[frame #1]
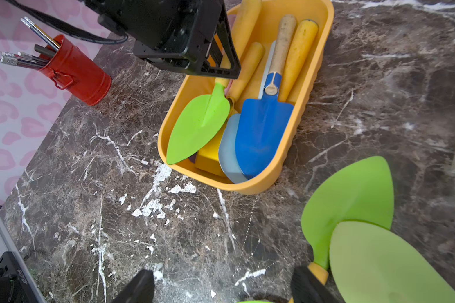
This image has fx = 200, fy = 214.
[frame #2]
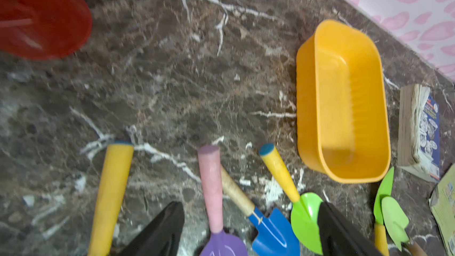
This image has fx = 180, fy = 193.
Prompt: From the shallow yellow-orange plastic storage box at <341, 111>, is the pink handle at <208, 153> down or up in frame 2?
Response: Down

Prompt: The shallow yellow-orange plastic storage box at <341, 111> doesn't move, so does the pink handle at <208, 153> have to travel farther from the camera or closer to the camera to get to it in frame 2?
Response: Farther

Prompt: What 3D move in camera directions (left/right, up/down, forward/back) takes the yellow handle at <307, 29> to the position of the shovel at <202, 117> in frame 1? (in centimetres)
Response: Left: 12.9 cm, down: 9.7 cm, forward: 1.6 cm

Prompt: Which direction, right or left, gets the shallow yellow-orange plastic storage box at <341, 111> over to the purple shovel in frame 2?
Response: Left

